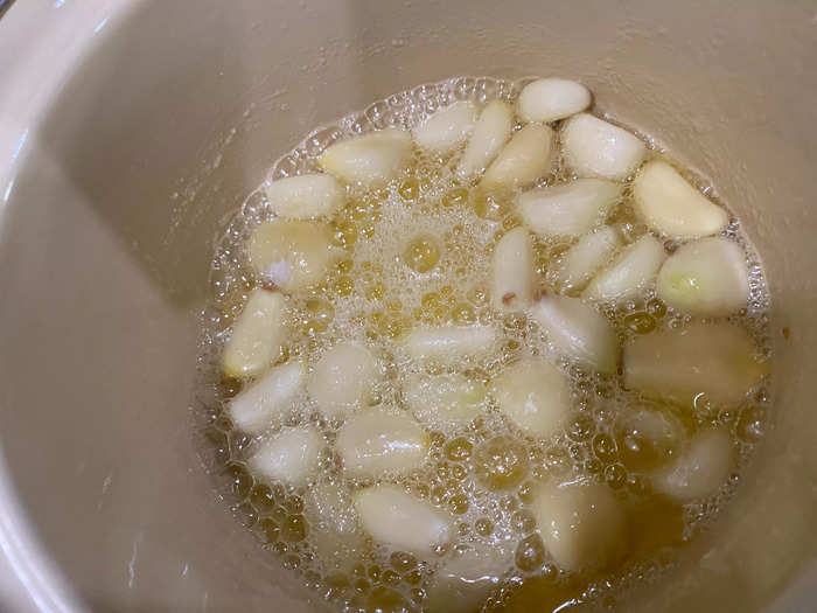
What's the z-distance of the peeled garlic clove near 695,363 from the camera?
About 27.6 cm.
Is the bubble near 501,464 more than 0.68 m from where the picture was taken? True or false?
False.
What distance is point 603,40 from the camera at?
About 29.7 cm.
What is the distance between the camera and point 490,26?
About 30.1 cm.
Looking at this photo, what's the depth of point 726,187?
About 30.4 cm.
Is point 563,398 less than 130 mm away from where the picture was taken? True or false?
False.
